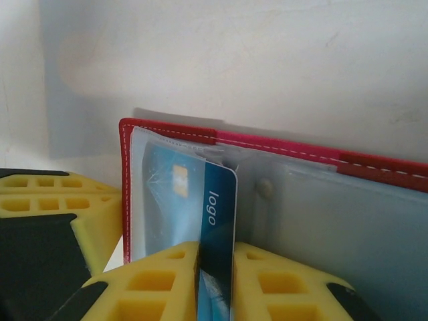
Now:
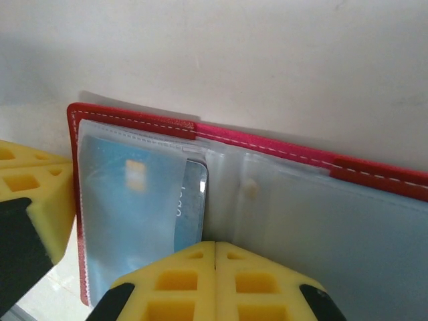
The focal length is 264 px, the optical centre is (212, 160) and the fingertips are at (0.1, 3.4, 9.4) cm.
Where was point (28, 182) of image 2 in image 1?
[82, 203]
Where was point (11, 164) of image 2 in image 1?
[74, 191]
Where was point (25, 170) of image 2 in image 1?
[83, 195]
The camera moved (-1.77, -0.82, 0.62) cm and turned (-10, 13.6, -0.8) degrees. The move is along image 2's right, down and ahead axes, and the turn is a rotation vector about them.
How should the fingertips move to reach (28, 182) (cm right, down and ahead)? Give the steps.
In image 1: (82, 203)
Lens distortion: small
With the camera's turn undone = (82, 203) rotated by (10, -13.6, 0.8) degrees = (-6, 157)
Parallax in x = -6 - 28 = -34 px
Pixels from centre = -6 - 212 = -218 px
Depth = (focal length · move right - pixels from centre · move ahead) / parallax = (264 · (-1.77) - (-218) · 0.62) / (-34) = (-467.28 - (-135.16)) / (-34) = -332.12 / (-34) = 9.8 cm
Right of the camera = (x - centre x) · depth / focal length = (28 - 212) · 9.8 / 264 = -6.8 cm
Down from the camera = (y - centre y) · depth / focal length = (182 - 160) · 9.8 / 264 = 0.8 cm
From the fingertips = (right, down, depth) - fingertips = (-6.8, 0.8, 9.8) - (0.1, 3.4, 9.4) = (-6.9, -2.6, 0.4) cm
Would the fingertips close on that exact spot? no
